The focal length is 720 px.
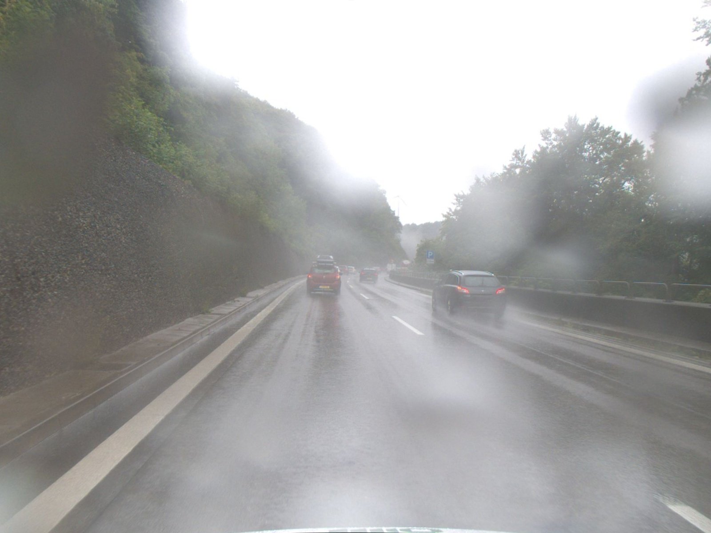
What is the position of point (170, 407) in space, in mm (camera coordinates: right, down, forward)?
(-1985, 1439, 7705)

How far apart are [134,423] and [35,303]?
7.89 feet

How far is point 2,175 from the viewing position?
8456 mm

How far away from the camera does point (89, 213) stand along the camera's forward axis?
37.5 feet

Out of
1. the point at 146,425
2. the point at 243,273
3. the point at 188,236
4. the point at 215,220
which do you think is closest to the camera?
the point at 146,425

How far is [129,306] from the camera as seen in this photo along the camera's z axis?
12.0 meters

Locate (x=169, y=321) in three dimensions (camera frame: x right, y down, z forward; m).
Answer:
(-3.78, 1.07, 14.57)

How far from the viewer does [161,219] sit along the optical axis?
56.1 feet

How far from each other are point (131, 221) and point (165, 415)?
7.46 meters

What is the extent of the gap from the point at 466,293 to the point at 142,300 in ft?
36.4

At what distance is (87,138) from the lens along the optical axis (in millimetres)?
12637

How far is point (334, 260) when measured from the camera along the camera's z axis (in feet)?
115

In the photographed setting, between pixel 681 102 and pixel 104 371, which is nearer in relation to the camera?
pixel 104 371

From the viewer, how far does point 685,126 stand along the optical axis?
166 ft

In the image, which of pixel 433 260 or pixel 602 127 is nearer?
pixel 433 260

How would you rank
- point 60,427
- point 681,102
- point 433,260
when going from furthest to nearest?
point 433,260
point 681,102
point 60,427

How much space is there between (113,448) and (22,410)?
1372mm

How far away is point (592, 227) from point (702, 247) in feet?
80.4

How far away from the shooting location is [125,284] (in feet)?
40.8

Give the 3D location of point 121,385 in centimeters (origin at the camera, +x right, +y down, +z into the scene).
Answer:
(-276, 134, 846)

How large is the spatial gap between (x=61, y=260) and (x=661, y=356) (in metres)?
10.4

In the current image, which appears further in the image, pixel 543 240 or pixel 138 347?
pixel 543 240

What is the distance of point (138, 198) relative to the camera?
15345mm
